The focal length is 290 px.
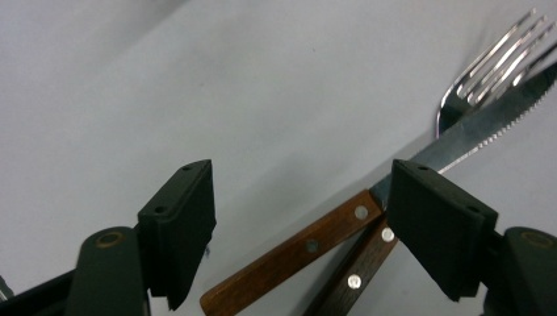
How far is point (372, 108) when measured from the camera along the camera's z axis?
0.464ft

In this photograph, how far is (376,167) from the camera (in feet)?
0.460

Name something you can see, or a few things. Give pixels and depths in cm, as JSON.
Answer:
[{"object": "blade", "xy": [472, 134], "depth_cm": 13.2}]

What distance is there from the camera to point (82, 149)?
0.149 metres

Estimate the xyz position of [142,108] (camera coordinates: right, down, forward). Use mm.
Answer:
(-71, -26, 148)

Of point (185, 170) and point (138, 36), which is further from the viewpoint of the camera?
point (138, 36)

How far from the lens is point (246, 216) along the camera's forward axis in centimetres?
14.3

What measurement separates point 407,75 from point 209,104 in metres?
0.101

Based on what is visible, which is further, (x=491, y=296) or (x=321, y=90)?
(x=321, y=90)

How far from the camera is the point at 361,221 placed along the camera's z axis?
131mm

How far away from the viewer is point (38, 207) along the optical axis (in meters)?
0.149

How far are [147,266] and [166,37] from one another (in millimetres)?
123

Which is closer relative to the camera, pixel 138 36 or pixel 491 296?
pixel 491 296

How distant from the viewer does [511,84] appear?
0.453ft

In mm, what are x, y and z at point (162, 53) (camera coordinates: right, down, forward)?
(-61, -55, 148)

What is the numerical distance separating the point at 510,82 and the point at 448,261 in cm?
11.6

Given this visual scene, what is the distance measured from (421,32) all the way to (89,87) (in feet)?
0.568

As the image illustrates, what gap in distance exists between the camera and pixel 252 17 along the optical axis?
14.6 centimetres
